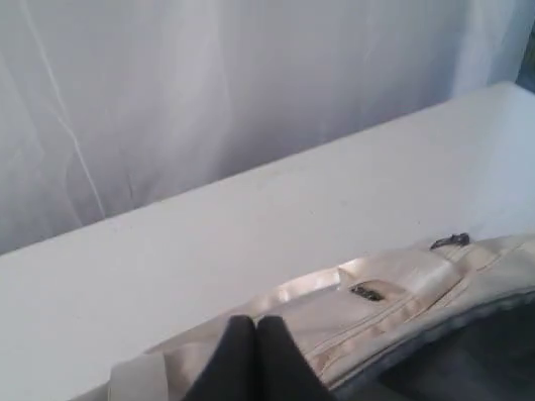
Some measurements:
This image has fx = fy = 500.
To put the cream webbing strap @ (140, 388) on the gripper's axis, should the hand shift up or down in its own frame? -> Move the gripper down.
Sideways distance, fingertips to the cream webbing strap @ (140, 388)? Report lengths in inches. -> It's 3.3 inches to the left.
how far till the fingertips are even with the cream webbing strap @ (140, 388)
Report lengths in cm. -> The cream webbing strap @ (140, 388): 21.0 centimeters.
